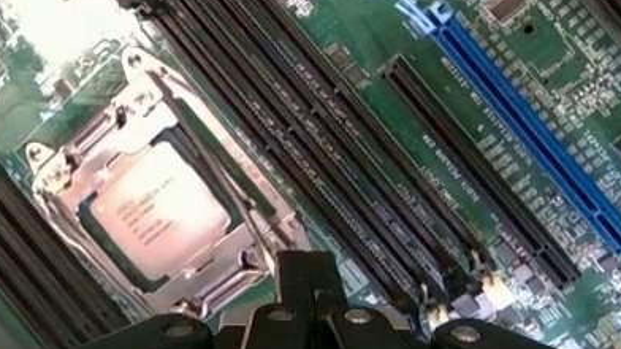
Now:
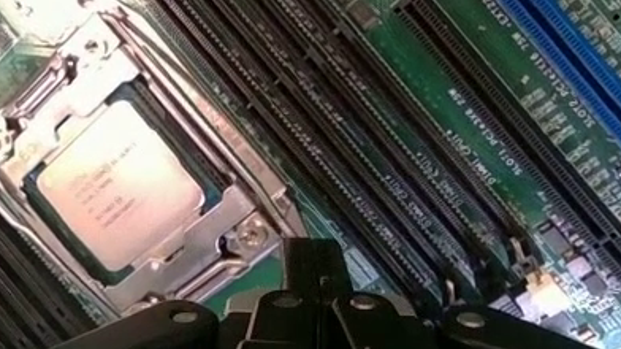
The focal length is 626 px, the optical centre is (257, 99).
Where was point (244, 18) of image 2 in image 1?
[264, 78]
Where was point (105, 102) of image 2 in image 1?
[149, 143]
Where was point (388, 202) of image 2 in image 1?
[376, 223]
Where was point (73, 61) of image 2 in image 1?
[123, 109]
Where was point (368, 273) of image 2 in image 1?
[359, 279]
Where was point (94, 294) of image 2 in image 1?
[134, 299]
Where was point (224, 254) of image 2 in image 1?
[244, 266]
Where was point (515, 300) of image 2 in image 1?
[474, 299]
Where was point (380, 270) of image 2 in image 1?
[370, 276]
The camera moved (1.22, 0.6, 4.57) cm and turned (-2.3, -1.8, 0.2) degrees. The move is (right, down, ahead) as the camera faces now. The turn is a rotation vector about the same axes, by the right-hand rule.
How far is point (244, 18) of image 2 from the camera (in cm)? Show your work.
In image 1: (264, 78)
Lens distortion: small
With the camera's turn undone = (264, 78) rotated by (2.3, 1.8, -0.2) degrees = (284, 53)
Shift in x = 284 − 244 = 40 px
Pixels from centre = 284 − 257 = 27 px
Depth = (focal length × move right − pixels from centre × move ahead) / shift = (626 × 1.22 − 27 × 4.57) / 40 = (763.72 − 123.39) / 40 = 640.33 / 40 = 16.0 cm
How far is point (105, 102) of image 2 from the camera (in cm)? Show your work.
In image 1: (149, 143)
Lens distortion: small
With the camera's turn undone = (149, 143) rotated by (2.3, 1.8, -0.2) degrees = (169, 118)
Shift in x = 169 − 105 = 64 px
Pixels from centre = 169 − 257 = -88 px
Depth = (focal length × move right − pixels from centre × move ahead) / shift = (626 × 1.22 − (-88) × 4.57) / 64 = (763.72 − (-402.16)) / 64 = 1165.88 / 64 = 18.2 cm
